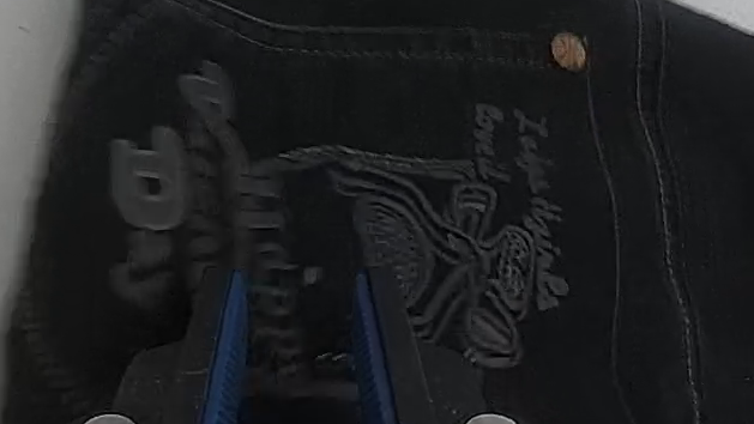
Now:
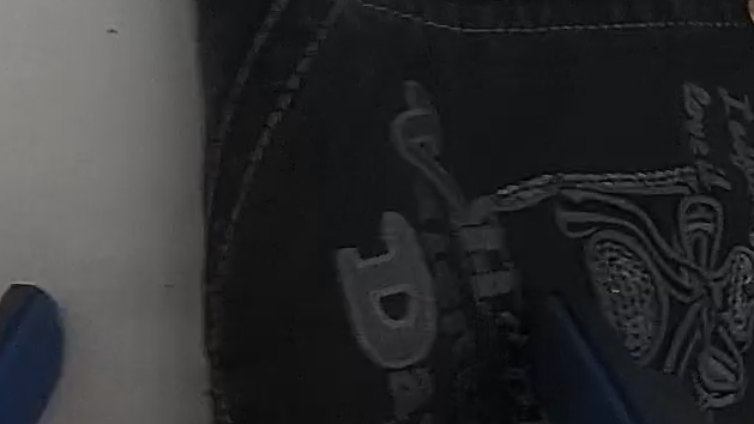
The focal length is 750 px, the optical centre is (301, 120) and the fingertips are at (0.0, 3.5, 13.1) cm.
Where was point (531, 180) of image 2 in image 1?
[311, 148]
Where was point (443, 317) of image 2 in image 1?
[193, 214]
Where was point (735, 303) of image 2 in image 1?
[506, 273]
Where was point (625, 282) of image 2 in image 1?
[390, 237]
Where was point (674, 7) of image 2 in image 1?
[473, 45]
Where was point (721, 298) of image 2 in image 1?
[490, 266]
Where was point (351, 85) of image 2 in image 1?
[156, 47]
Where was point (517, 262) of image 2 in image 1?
[288, 206]
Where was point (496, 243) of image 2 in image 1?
[272, 192]
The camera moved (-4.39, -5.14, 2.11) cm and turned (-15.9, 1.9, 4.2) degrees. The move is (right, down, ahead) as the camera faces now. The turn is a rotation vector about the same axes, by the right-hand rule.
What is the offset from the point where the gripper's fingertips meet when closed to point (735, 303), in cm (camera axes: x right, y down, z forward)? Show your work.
Match in image 1: (506, 273)
Lens distortion: too large to triangulate
Depth by eye ≈ 12.3 cm
Right of the camera ≈ 8.3 cm
Down from the camera ≈ 3.5 cm
From the fingertips = (right, down, depth) - fingertips = (8.3, 3.5, 12.3) - (0.0, 3.5, 13.1) = (8.3, 0.0, -0.8) cm
Between the fingers? no
